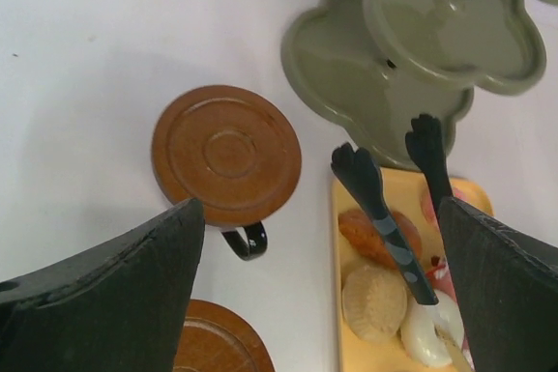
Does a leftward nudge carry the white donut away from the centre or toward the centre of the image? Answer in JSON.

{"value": "toward the centre"}

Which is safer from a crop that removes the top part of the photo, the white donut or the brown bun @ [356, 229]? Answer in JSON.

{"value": "the white donut"}

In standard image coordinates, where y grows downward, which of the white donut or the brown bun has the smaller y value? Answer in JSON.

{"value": "the brown bun"}

